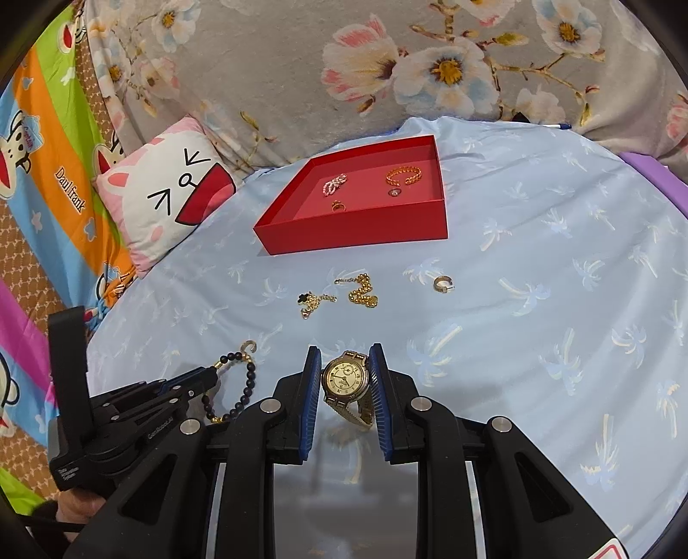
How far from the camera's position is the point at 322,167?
1.600ft

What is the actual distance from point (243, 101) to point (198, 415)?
0.659 meters

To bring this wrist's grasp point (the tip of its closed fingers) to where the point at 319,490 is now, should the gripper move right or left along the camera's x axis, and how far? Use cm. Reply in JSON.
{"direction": "left", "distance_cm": 1.8}

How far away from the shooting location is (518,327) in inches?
6.94

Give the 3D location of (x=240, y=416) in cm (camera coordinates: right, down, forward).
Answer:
(-3.3, 3.9, 7.1)

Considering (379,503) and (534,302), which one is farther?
(534,302)

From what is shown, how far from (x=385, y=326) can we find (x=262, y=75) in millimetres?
600

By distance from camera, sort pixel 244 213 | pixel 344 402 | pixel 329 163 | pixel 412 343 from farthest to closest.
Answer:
1. pixel 244 213
2. pixel 329 163
3. pixel 412 343
4. pixel 344 402

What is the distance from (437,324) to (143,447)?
0.228m

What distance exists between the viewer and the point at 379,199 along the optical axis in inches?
14.81

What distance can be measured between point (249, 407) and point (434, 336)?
16.0 cm

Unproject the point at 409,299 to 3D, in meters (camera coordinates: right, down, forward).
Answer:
(0.057, 0.009, 0.234)

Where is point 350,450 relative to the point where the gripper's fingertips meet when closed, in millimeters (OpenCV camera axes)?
(2, 73, 27)

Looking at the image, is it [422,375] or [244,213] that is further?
[244,213]

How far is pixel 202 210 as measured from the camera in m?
0.571

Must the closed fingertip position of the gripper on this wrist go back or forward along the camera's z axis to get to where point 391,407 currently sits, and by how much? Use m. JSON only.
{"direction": "back", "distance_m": 0.051}

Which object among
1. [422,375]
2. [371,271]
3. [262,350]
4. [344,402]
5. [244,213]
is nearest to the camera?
[344,402]

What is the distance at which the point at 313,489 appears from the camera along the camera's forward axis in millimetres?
141

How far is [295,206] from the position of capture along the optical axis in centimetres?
42.7

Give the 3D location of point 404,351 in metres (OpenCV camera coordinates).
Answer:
(0.046, 0.048, 0.199)

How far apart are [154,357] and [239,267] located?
0.606 ft

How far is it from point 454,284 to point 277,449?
0.209 metres

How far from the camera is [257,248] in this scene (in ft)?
1.291

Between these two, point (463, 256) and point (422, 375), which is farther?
point (463, 256)

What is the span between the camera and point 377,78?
16.74 inches

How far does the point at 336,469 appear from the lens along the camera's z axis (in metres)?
0.149

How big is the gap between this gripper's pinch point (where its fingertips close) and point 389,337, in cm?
9.1
